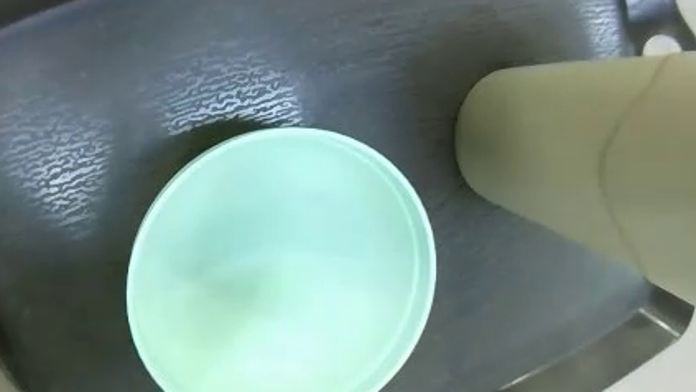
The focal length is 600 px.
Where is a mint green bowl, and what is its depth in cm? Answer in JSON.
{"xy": [280, 285], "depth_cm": 22.1}
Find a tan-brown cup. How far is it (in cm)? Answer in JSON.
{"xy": [668, 162], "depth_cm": 13.5}
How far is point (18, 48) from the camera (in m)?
0.211
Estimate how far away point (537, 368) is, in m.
0.316
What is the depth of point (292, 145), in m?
0.196
